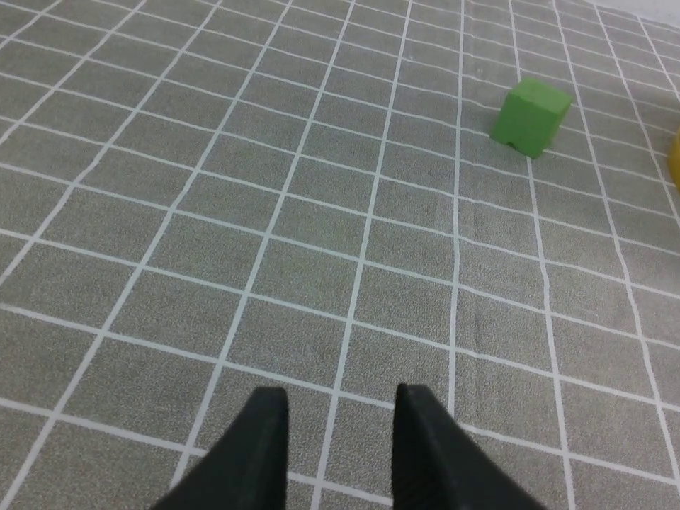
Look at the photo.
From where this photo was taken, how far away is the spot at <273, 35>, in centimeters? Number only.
45.9

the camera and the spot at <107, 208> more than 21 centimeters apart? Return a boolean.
true

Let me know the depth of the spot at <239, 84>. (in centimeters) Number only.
39.8

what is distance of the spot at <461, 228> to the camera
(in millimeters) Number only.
341

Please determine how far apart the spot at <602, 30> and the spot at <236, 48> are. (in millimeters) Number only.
379

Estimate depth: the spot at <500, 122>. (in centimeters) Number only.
40.9

